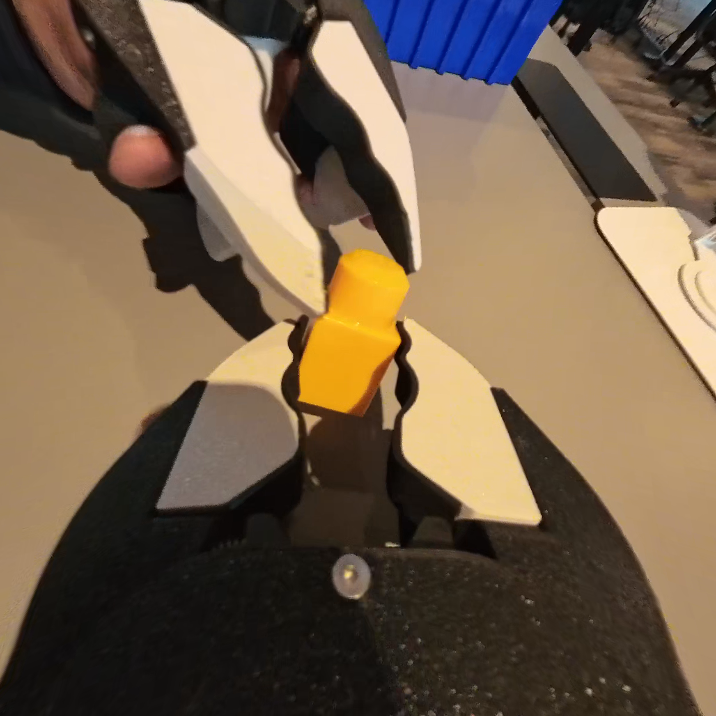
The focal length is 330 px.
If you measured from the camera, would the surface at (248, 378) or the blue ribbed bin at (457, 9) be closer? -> The surface at (248, 378)
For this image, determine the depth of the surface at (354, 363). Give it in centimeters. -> 12 centimeters
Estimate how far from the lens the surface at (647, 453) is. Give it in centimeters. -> 22 centimeters
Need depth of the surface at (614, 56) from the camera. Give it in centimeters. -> 305 centimeters
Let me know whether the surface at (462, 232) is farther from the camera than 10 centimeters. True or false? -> True
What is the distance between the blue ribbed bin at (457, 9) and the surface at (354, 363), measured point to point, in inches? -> 15 inches
